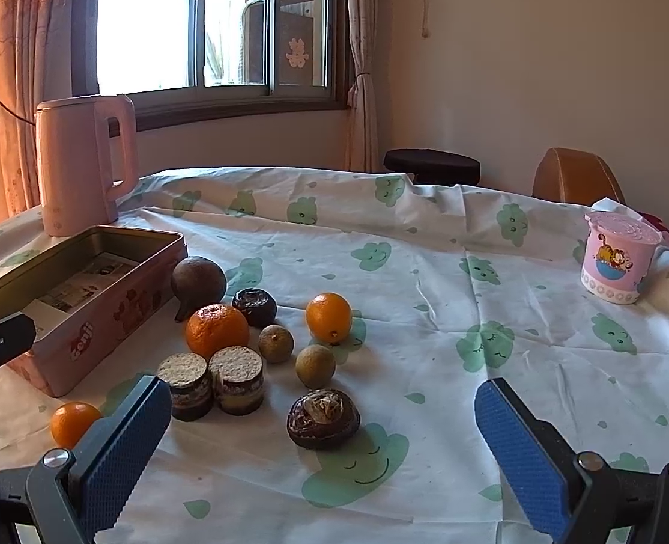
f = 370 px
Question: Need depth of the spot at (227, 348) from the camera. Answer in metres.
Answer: I'd estimate 0.225 metres.

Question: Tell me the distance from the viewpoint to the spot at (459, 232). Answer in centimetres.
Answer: Roughly 45.5 centimetres.

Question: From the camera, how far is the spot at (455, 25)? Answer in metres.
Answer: The camera is 2.039 metres from the spot at (455, 25).

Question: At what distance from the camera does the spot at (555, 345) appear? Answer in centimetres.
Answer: I'd say 27.4 centimetres.

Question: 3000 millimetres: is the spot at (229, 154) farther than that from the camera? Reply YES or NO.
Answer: NO

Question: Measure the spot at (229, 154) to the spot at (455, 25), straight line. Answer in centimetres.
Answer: Around 181.1 centimetres.

